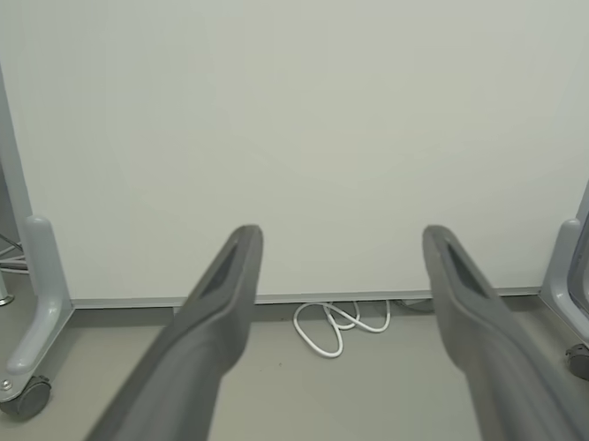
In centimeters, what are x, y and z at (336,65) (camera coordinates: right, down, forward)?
(6.2, -22.8, 62.3)

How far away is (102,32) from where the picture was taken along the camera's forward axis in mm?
600

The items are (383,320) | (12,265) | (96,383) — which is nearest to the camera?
(96,383)

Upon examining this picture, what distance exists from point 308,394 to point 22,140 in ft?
1.898

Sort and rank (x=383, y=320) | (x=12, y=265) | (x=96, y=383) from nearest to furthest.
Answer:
1. (x=96, y=383)
2. (x=383, y=320)
3. (x=12, y=265)

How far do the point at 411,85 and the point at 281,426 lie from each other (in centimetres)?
55.4

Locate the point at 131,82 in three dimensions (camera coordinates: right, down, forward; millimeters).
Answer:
(-226, -194, 632)

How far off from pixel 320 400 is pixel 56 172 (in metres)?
0.537

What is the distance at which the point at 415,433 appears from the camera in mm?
637

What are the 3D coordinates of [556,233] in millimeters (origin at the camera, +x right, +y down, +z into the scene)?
(510, 26, 773)

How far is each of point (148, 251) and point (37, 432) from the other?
0.297 m

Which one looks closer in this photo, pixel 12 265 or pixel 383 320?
pixel 383 320

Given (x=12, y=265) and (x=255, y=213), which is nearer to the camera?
(x=255, y=213)

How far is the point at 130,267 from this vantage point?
2.553 ft

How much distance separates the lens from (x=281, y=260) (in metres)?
0.780

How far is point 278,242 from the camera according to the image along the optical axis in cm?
76.0

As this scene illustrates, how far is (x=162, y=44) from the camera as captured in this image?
0.608 m

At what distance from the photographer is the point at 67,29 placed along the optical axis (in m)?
0.598

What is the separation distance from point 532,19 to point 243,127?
1.530 feet

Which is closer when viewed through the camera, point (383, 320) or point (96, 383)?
point (96, 383)

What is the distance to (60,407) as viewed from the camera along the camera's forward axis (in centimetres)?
69.7

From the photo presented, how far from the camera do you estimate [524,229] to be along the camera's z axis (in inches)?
30.17

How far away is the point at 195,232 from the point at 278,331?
0.828 feet
